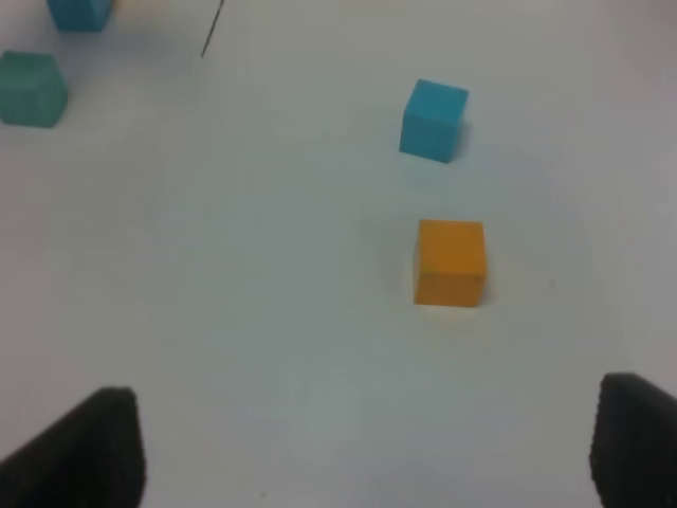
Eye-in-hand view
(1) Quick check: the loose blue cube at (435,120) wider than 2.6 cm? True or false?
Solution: true
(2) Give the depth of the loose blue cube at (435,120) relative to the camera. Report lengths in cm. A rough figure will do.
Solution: 47 cm, roughly.
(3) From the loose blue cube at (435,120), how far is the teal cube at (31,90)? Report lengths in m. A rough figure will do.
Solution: approx 0.30 m
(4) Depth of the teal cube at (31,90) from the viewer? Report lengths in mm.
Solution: Roughly 482 mm from the viewpoint.
